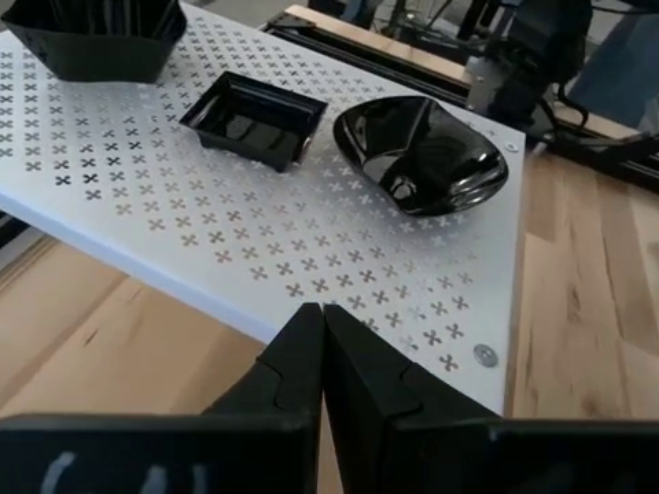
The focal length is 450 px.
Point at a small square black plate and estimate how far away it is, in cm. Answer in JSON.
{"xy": [251, 118], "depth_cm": 23.7}
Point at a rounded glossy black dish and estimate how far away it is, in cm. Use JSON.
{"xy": [431, 162], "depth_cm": 21.5}
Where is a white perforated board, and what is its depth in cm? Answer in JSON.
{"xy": [254, 240], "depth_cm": 18.9}
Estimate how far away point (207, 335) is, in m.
0.327
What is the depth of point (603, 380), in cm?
36.8
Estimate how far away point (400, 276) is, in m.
0.191
